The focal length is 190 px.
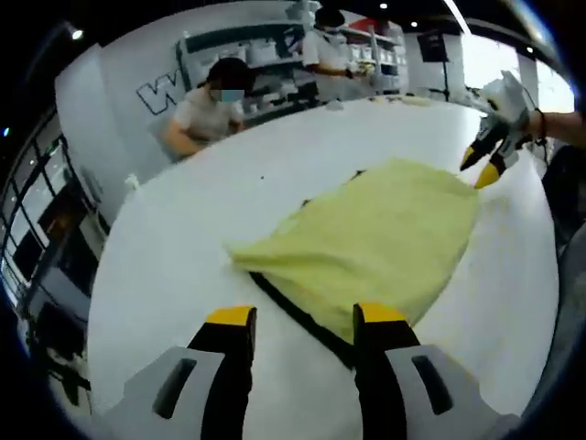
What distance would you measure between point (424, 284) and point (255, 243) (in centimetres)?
20.6

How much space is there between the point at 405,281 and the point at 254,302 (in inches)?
6.07

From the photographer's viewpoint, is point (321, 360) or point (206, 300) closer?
point (321, 360)

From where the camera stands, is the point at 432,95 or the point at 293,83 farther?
the point at 293,83

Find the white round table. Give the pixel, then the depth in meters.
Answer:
(175, 247), 0.284 meters

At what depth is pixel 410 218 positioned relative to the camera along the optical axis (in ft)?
0.749

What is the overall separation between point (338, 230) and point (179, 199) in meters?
0.398

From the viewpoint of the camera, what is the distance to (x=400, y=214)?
9.31 inches

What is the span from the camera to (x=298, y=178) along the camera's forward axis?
36.9cm

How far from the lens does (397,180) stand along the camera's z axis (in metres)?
0.300

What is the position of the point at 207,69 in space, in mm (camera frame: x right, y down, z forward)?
(-907, -1529, 1356)

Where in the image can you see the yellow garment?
(366,243)

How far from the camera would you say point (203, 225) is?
31.2 cm

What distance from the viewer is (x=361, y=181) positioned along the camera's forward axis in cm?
31.3

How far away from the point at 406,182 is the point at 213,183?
42.1 centimetres

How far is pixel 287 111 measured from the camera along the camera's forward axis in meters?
2.363

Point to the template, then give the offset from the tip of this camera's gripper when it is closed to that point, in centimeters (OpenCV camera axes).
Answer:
[301, 315], offset (0.6, 3.8, 4.4)

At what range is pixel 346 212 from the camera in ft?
0.859

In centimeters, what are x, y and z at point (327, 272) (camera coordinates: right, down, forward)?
(3.0, 5.1, 19.1)

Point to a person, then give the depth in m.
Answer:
(206, 106), 0.819 m

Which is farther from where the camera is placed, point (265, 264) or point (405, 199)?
point (405, 199)
